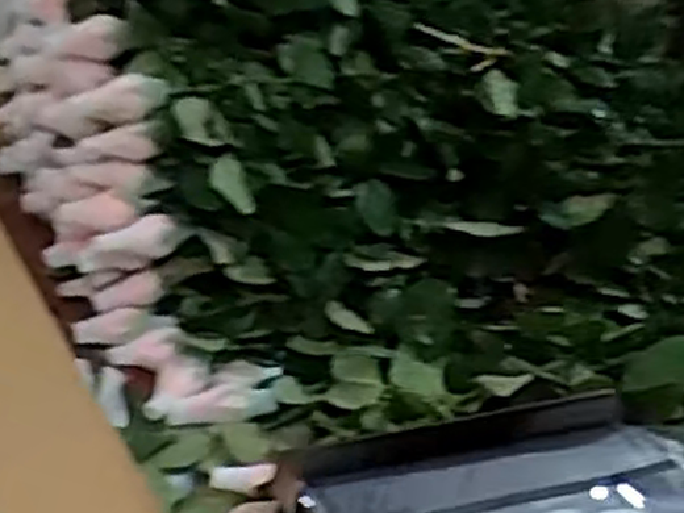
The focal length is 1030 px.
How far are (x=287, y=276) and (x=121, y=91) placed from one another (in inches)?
7.72

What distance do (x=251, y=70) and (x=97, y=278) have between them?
0.231 m

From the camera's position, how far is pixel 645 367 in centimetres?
68.0

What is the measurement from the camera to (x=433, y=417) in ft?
2.182

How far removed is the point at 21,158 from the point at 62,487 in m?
0.409

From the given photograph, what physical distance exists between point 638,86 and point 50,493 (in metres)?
0.758

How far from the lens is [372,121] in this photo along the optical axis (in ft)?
2.964

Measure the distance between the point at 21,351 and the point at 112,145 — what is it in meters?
0.201

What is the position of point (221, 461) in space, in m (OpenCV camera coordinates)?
(-0.081, 0.138, 0.685)

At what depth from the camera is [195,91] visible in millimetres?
820

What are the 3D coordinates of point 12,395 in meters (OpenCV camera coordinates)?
(-0.209, 0.088, 0.630)

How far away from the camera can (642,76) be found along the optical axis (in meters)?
1.107

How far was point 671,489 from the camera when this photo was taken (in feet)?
1.837

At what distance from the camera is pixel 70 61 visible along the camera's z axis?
83.9 cm

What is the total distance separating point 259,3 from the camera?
0.910 metres

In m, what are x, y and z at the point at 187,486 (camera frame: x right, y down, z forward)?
(-0.103, 0.154, 0.676)

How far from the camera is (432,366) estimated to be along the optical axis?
0.832 m
